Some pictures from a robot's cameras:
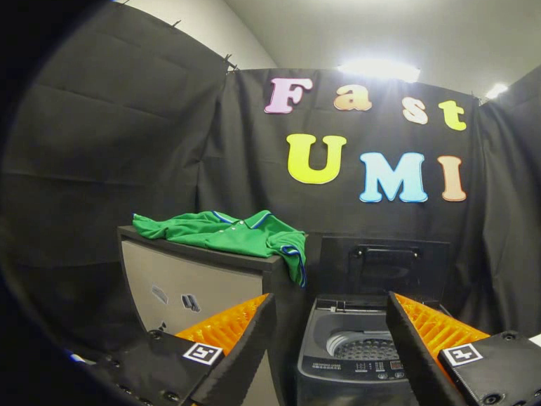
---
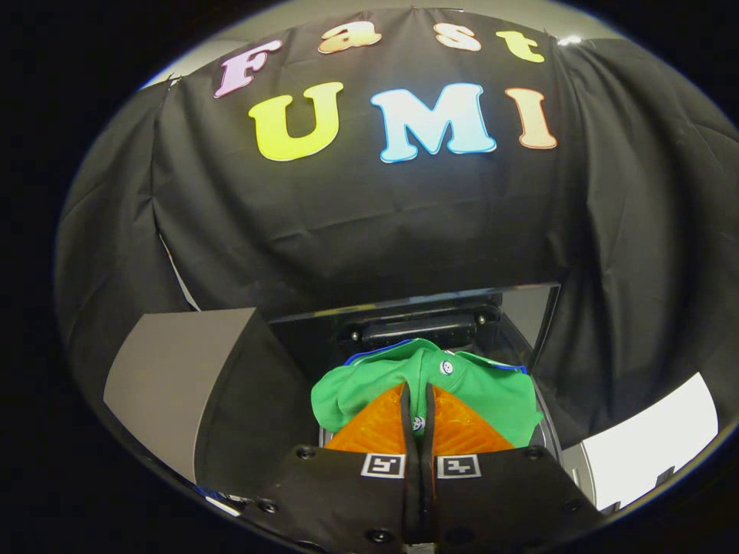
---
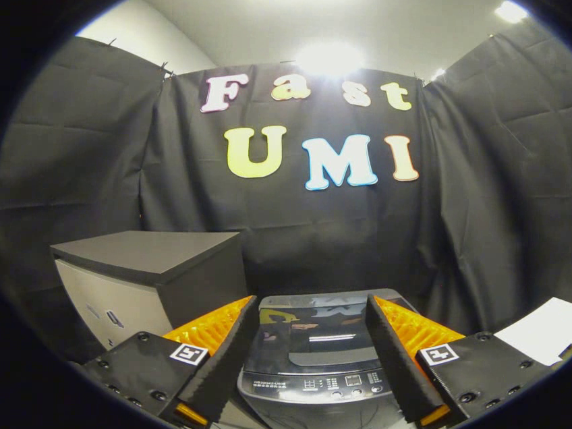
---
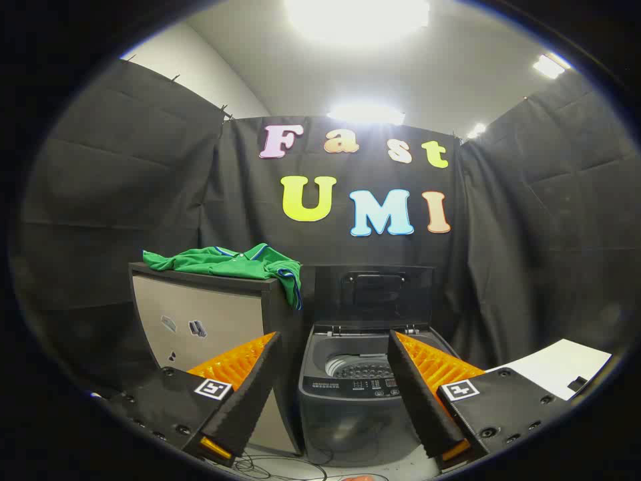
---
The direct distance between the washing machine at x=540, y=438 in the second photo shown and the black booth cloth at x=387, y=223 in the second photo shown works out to 29.3 inches.
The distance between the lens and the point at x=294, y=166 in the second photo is 28.0 inches.
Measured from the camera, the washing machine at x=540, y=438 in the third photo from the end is 9.0 inches away.
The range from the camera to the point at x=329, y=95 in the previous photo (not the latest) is 42.0 inches.
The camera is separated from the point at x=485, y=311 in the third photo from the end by 10.1 inches.
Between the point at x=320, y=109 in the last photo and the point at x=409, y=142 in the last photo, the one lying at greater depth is the point at x=320, y=109 in the last photo.
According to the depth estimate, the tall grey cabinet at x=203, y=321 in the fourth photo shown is 13.4 inches from the camera.
